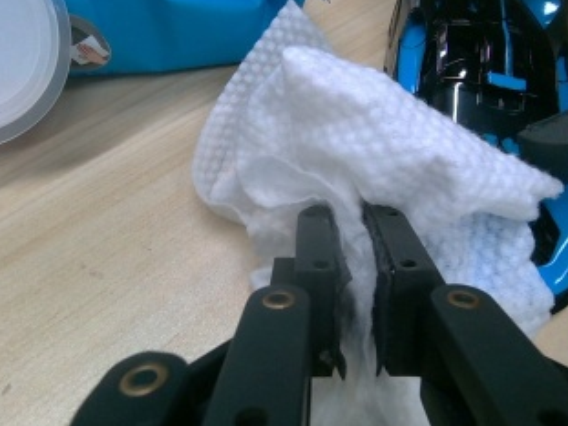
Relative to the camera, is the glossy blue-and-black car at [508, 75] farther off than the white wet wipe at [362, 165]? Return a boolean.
true
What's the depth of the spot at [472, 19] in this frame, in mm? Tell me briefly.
The spot at [472, 19] sits 125 mm from the camera.
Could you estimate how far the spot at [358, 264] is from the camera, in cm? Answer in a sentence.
The spot at [358, 264] appears at a camera distance of 8.2 cm.
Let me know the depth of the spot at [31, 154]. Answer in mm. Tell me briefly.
The spot at [31, 154] is at a depth of 130 mm.
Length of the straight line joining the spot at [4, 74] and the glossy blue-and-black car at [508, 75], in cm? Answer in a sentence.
The distance of the spot at [4, 74] from the glossy blue-and-black car at [508, 75] is about 14.0 cm.
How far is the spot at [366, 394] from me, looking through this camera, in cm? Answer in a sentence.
In camera coordinates, the spot at [366, 394] has a depth of 7.9 cm.
